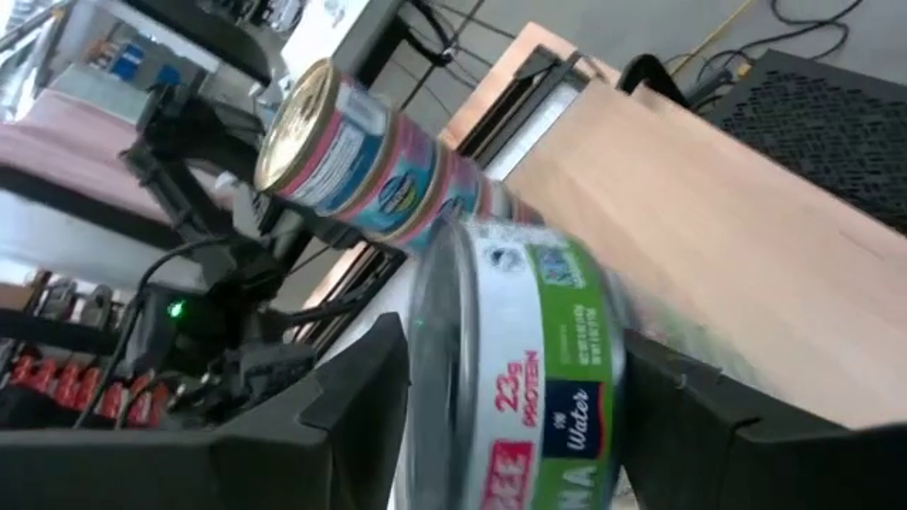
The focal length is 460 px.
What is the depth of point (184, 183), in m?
0.510
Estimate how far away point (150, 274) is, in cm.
44.3
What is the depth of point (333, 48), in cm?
99.0
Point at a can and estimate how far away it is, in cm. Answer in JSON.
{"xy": [322, 146], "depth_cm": 24.6}
